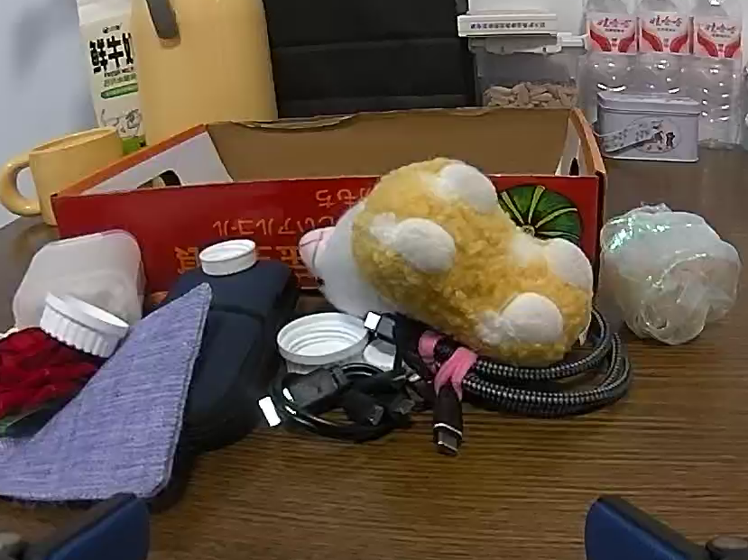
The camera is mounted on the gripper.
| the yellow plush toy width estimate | 5.1 cm |
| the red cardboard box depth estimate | 55.1 cm |
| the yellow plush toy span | 9.7 cm |
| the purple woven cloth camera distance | 23.0 cm |
